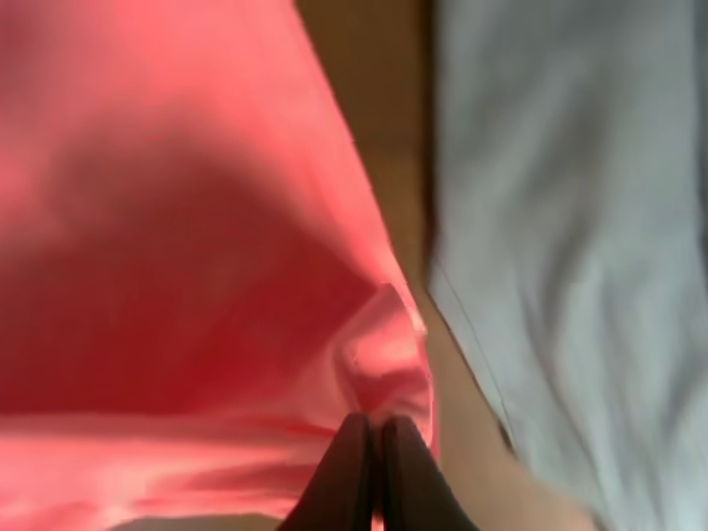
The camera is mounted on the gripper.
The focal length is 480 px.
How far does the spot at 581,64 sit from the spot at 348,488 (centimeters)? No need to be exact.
They're about 18 centimetres apart.
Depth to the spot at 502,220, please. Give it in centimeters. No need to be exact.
That's 21 centimetres.
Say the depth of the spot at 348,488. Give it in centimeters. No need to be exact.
6 centimetres or so.
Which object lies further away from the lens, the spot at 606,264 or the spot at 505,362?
The spot at 505,362 is further away.
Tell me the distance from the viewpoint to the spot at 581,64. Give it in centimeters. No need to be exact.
The spot at 581,64 sits about 18 centimetres away.
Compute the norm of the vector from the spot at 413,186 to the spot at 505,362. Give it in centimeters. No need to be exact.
roughly 10 centimetres
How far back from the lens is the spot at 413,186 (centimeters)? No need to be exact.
It's 22 centimetres away.
